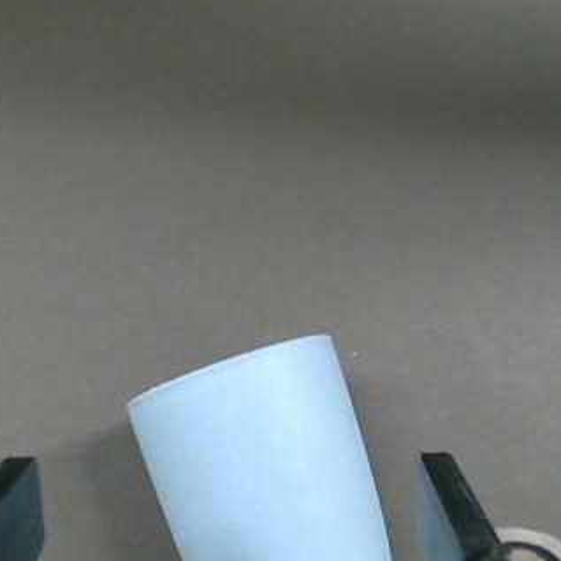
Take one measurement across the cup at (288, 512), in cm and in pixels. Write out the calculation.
Actual span ≈ 6.8 cm
Endpoints: (178, 550), (375, 484)
Apparent span = √((375 - 178)² + (550 - 484)²) = 208 px
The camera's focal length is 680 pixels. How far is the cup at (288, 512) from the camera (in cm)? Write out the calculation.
Depth = focal length · actual span / apparent span = 680 · 6.8 / 208 = 22.2 cm
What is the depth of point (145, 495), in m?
0.269
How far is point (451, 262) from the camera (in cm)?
32.8
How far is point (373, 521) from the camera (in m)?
0.223
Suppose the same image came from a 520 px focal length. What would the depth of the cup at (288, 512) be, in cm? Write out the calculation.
Depth = focal length · actual span / apparent span = 520 · 6.8 / 208 = 17.0 cm
